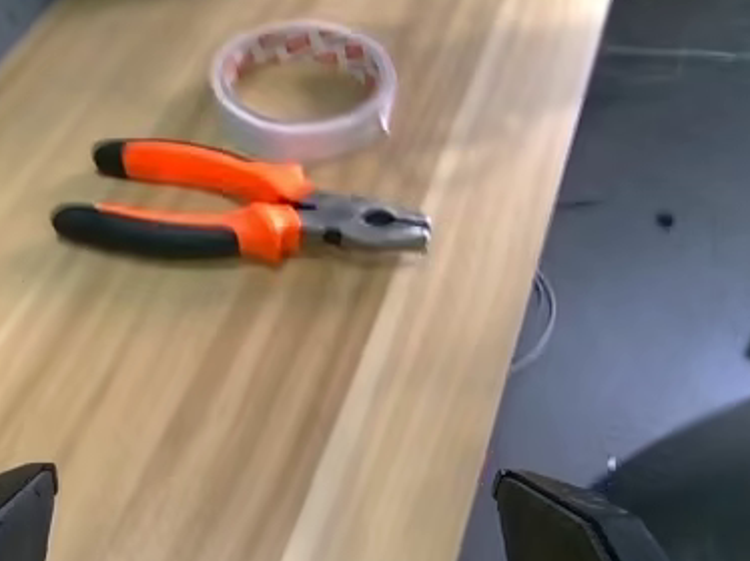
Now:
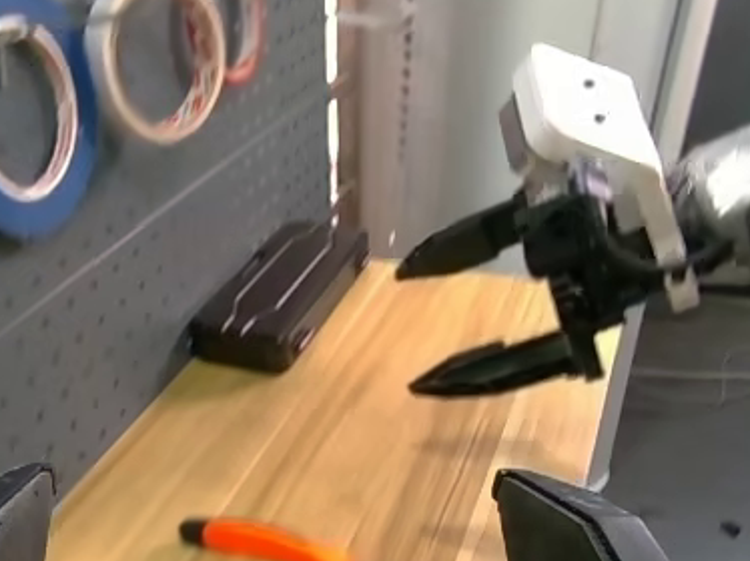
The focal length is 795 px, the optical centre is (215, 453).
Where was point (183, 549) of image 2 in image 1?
[100, 178]
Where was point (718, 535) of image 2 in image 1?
[651, 227]
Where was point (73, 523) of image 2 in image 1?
out of view
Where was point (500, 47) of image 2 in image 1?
out of view
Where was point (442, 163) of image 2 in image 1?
out of view
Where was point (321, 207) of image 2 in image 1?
out of view
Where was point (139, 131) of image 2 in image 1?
out of view
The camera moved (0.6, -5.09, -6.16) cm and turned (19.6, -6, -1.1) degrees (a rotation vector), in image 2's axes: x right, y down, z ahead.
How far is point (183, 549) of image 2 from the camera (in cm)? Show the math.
Match in image 1: (100, 178)
Lens distortion: small
Without the rotation = (100, 178) rotated by (-19.6, 6, 1.1) degrees = (191, 460)
Disparity in y = 460 - 549 = -89 px
Pixels from centre = 460 - 453 = 7 px
Depth = (focal length × move down - pixels from centre × move ahead) / disparity = (795 × (-5.09) - 7 × (-6.16)) / (-89) = (-4046.55 - (-43.12)) / (-89) = -4003.43 / (-89) = 45.0 cm
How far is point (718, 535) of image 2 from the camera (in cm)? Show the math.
Match in image 1: (651, 227)
Lens distortion: too large to triangulate
Estimated depth ≈ 119.0 cm
